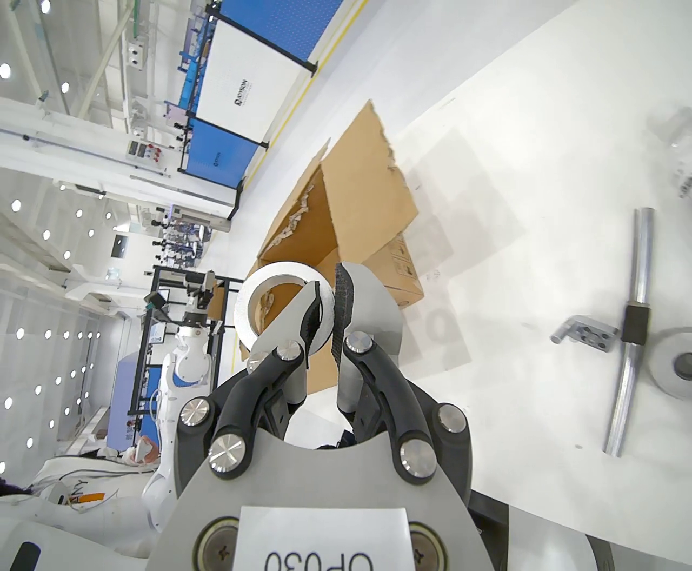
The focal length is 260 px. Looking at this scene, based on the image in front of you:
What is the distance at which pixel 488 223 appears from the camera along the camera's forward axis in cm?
34.3

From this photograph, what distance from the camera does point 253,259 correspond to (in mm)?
3418

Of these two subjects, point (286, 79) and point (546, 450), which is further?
point (286, 79)

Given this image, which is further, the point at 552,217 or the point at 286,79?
the point at 286,79

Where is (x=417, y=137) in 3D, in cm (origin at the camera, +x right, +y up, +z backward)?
(15.9, 26.0, -47.4)

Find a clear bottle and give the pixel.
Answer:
(676,134)

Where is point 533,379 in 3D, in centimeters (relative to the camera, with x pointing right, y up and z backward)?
(22.6, -11.4, -27.4)

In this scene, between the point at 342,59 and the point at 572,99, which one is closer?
the point at 572,99

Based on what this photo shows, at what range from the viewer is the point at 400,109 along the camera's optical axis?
1.495 meters

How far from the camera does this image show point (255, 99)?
3.099m

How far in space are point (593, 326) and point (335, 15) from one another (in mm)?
3202

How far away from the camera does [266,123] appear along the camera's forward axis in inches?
134.53

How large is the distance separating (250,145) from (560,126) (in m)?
4.156

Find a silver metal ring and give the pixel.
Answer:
(281, 308)

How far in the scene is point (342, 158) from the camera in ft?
1.272

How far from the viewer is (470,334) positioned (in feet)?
1.130

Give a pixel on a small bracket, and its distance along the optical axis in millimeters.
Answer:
(586, 333), 232 millimeters

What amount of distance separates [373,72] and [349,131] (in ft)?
6.183

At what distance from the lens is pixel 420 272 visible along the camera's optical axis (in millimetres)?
428

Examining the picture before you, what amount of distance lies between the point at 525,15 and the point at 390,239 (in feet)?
4.565
